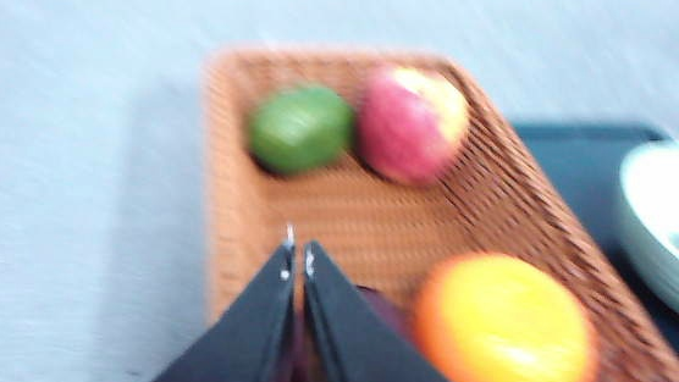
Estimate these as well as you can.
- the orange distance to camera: 23.9 centimetres.
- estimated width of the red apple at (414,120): 6.9 centimetres.
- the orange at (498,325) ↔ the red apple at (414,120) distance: 14.1 centimetres.
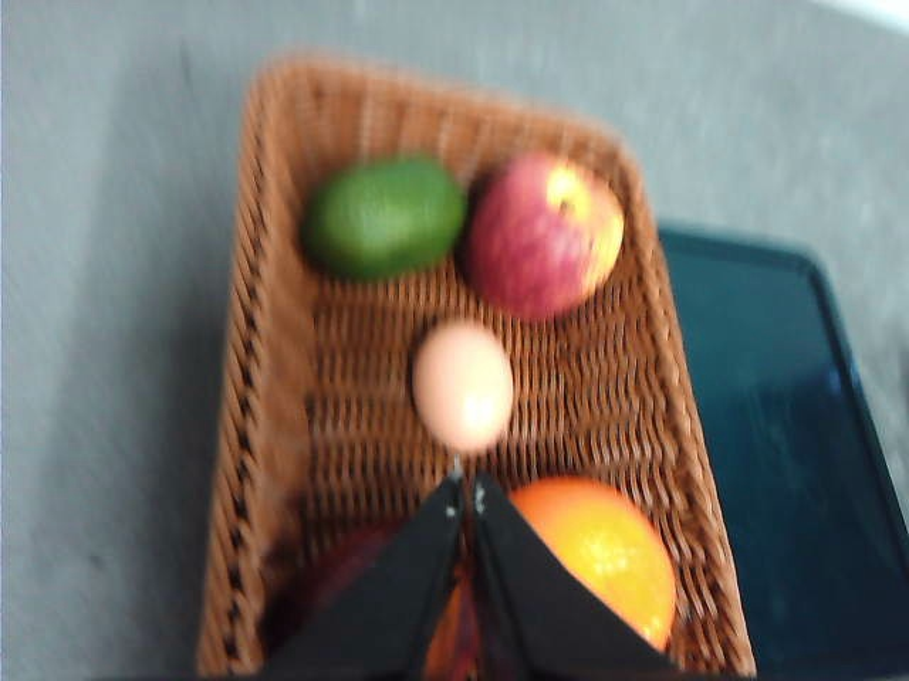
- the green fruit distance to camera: 27.1 centimetres.
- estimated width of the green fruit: 4.8 centimetres.
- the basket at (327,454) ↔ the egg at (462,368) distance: 6.8 centimetres.
